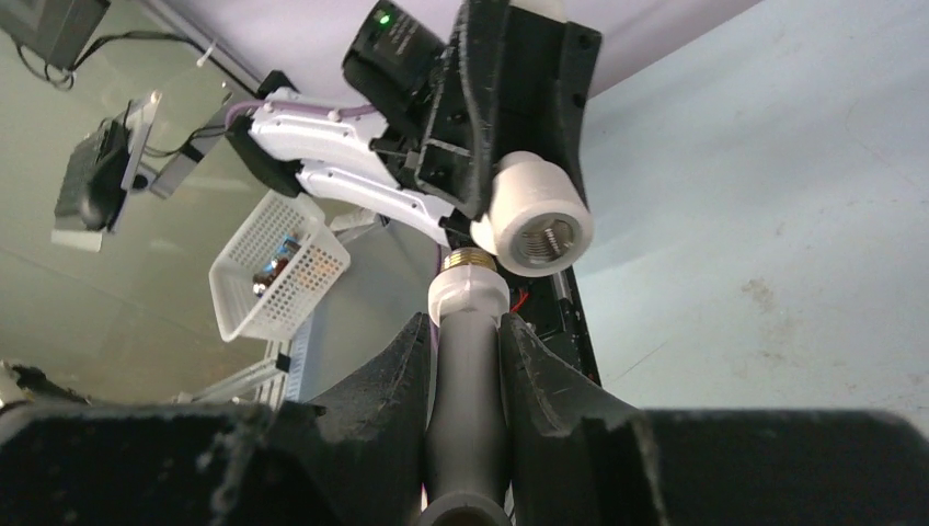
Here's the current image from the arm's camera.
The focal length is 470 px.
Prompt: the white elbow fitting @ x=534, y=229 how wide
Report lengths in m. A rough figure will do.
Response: 0.04 meters

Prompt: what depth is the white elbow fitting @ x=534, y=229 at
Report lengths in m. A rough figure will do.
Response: 0.17 meters

